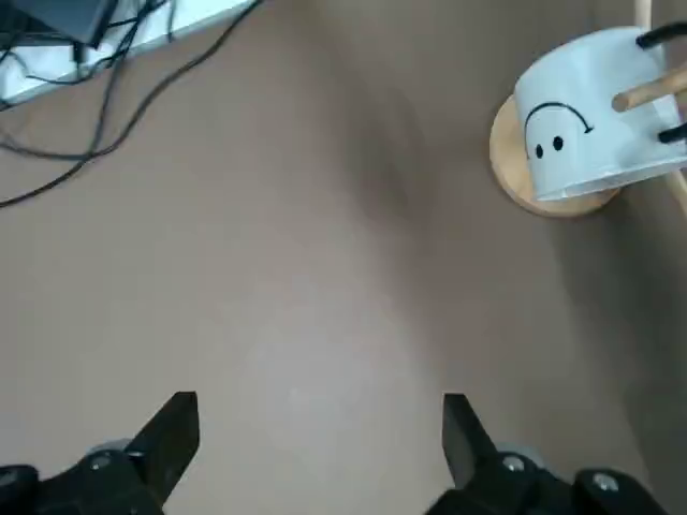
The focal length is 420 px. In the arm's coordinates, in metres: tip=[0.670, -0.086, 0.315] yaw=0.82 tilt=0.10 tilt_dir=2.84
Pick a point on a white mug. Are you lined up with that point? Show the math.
White mug: pixel (598, 127)
Where the gripper would land: (354, 298)
Offset right in the picture ≈ 0.154 m
Offset up in the picture ≈ 0.130 m
Picture right, in the arm's axes = (cos(yaw), sin(yaw)) = (cos(0.82), sin(0.82)) = (0.682, 0.731)
Picture up, in the arm's axes = (-sin(yaw), cos(yaw)) = (-0.731, 0.682)
Move = offset right * picture right + offset up * picture up = 0.154 * (0.682, 0.731) + 0.130 * (-0.731, 0.682) = (0.010, 0.201) m
New position = tip + move = (0.670, -0.086) + (0.010, 0.201) = (0.680, 0.115) m
Length of the move = sqrt(0.010^2 + 0.201^2) = 0.201 m
Lined up (within 0.02 m)? 0.201 >= 0.02, so no
